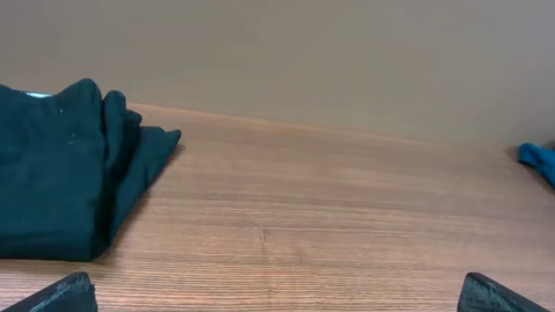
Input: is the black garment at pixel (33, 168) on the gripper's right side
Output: no
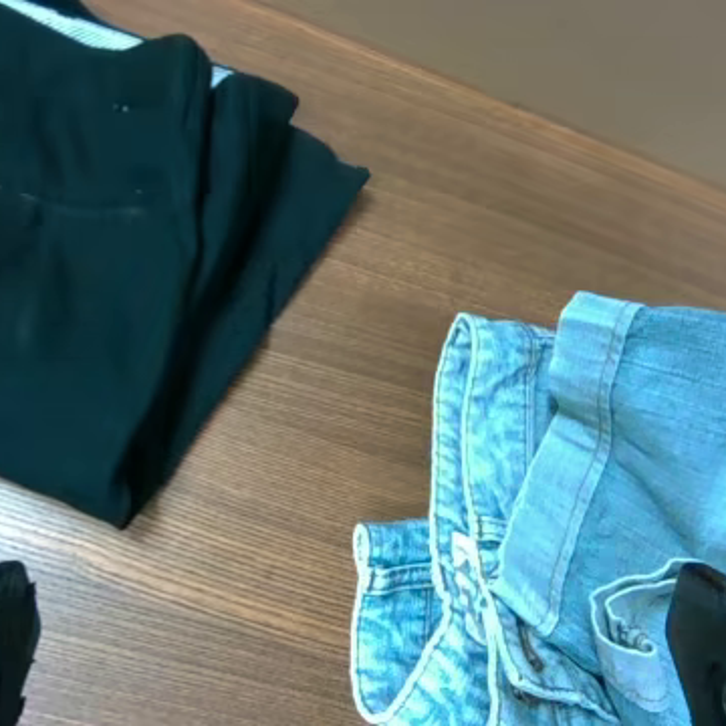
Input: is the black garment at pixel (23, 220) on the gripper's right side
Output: no
